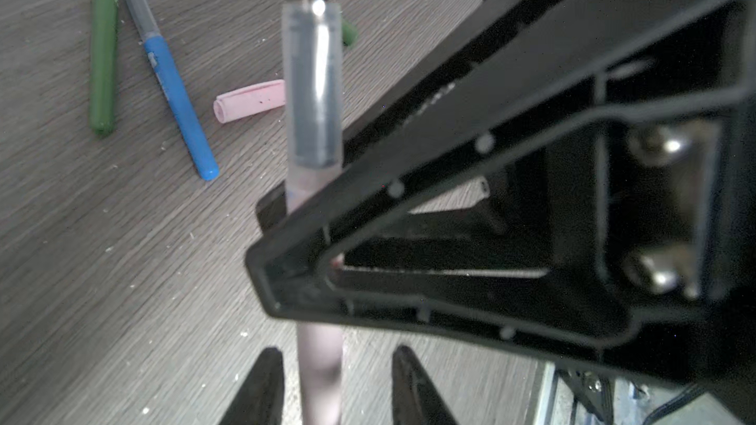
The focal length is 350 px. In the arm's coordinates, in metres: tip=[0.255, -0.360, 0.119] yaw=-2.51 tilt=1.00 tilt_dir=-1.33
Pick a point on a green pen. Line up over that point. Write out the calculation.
Green pen: pixel (103, 59)
Going straight down, the gripper lands at: (226, 356)
Offset right in the picture ≈ -0.082 m
Offset up in the picture ≈ 0.130 m
Picture right, in the arm's axes = (cos(yaw), sin(yaw)) = (cos(-2.51), sin(-2.51)) = (-0.807, -0.590)
Picture up, in the arm's axes = (-sin(yaw), cos(yaw)) = (0.590, -0.807)
Move = offset right × picture right + offset up × picture up = -0.082 × (-0.807, -0.590) + 0.130 × (0.590, -0.807) = (0.143, -0.057) m
New position = tip + move = (0.255, -0.360) + (0.143, -0.057) = (0.398, -0.417) m
Distance to move = √(0.143² + (-0.057)²) = 0.154 m
Lined up before the move (within 0.02 m)? 0.154 ≥ 0.02, so no
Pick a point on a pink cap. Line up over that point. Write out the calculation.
Pink cap: pixel (251, 102)
Going straight down, the gripper lands at: (226, 356)
Offset right in the picture ≈ -0.005 m (as if seen from straight overhead; perspective puts the point's pixel right of the landing spot)
Offset up in the picture ≈ 0.131 m
Picture right, in the arm's axes = (cos(yaw), sin(yaw)) = (cos(-2.51), sin(-2.51)) = (-0.807, -0.590)
Picture up, in the arm's axes = (-sin(yaw), cos(yaw)) = (0.590, -0.807)
Move = offset right × picture right + offset up × picture up = -0.005 × (-0.807, -0.590) + 0.131 × (0.590, -0.807) = (0.081, -0.103) m
New position = tip + move = (0.255, -0.360) + (0.081, -0.103) = (0.336, -0.463) m
Distance to move = √(0.081² + (-0.103)²) = 0.131 m
Lined up before the move (within 0.02 m)? 0.131 ≥ 0.02, so no
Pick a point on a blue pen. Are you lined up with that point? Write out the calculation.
Blue pen: pixel (175, 97)
Going straight down, the gripper lands at: (226, 356)
Offset right in the picture ≈ -0.047 m
Offset up in the picture ≈ 0.120 m
Picture right, in the arm's axes = (cos(yaw), sin(yaw)) = (cos(-2.51), sin(-2.51)) = (-0.807, -0.590)
Picture up, in the arm's axes = (-sin(yaw), cos(yaw)) = (0.590, -0.807)
Move = offset right × picture right + offset up × picture up = -0.047 × (-0.807, -0.590) + 0.120 × (0.590, -0.807) = (0.109, -0.069) m
New position = tip + move = (0.255, -0.360) + (0.109, -0.069) = (0.364, -0.429) m
Distance to move = √(0.109² + (-0.069)²) = 0.129 m
Lined up (within 0.02 m)? 0.129 ≥ 0.02, so no
